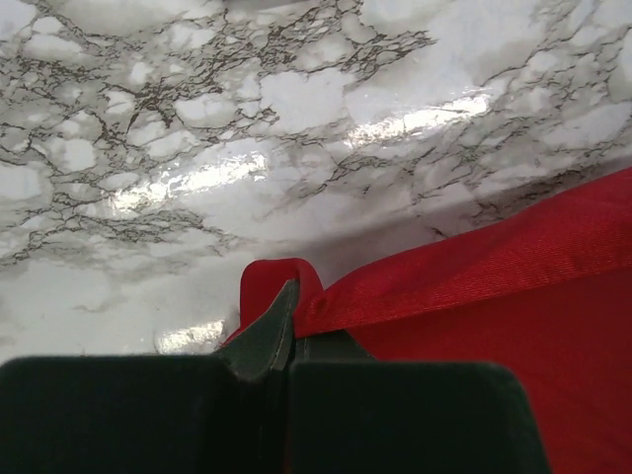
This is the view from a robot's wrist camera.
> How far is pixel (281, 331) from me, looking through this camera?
9.5 centimeters
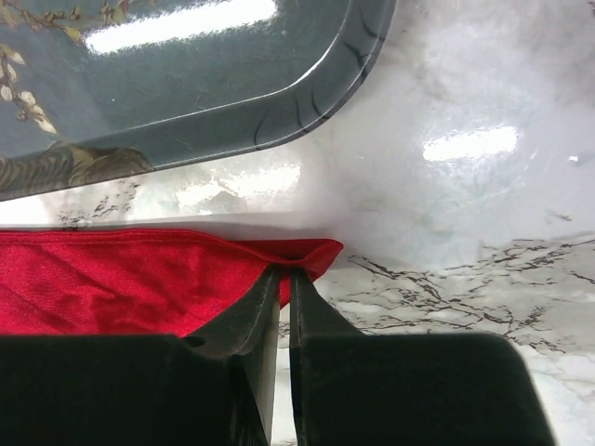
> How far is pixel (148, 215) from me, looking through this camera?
15.5 centimeters
